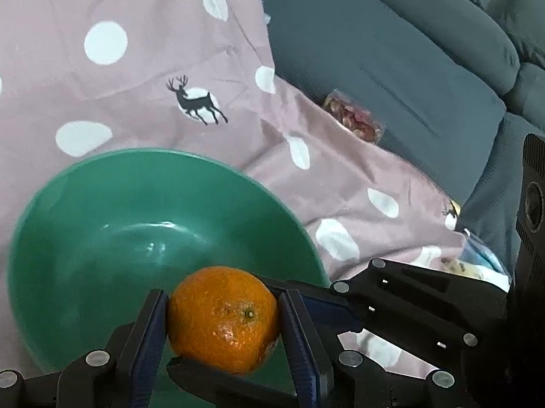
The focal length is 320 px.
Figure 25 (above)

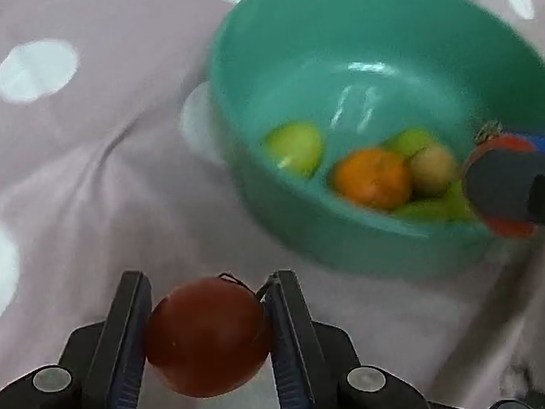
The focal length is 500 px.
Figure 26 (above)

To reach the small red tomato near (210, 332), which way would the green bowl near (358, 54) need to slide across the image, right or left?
left
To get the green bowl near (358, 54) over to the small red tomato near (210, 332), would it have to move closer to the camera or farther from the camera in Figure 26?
closer
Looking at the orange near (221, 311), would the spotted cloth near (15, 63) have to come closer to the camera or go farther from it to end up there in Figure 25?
closer
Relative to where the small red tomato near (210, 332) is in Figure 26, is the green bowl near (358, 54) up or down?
up
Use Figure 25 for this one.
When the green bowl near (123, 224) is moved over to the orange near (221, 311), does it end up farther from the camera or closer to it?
closer
